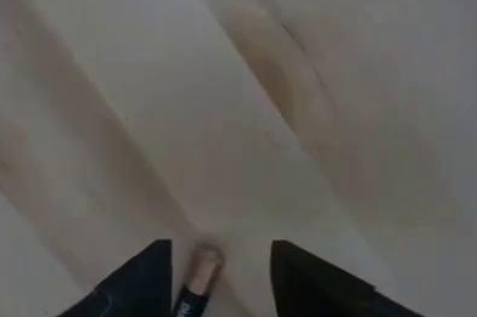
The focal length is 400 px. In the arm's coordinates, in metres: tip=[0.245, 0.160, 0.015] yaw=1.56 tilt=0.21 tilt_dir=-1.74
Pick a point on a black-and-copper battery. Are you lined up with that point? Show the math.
Black-and-copper battery: at (209, 260)
Where the gripper would land: (232, 221)
Error right in the picture ≈ -0.007 m
Error up in the picture ≈ -0.015 m
Picture right, in the arm's axes = (cos(yaw), sin(yaw)) = (cos(1.56), sin(1.56)) = (0.011, 1.000)
Picture up, in the arm's axes = (-sin(yaw), cos(yaw)) = (-1.000, 0.011)
Move = error right × picture right + error up × picture up = -0.007 × (0.011, 1.000) + (-0.015) × (-1.000, 0.011) = (0.015, -0.007) m
Goal = tip + move = (0.245, 0.160) + (0.015, -0.007) = (0.260, 0.153) m
Length of the move = √(0.015² + (-0.007)²) = 0.017 m
Lined up (within 0.02 m)? 0.017 < 0.02, so yes
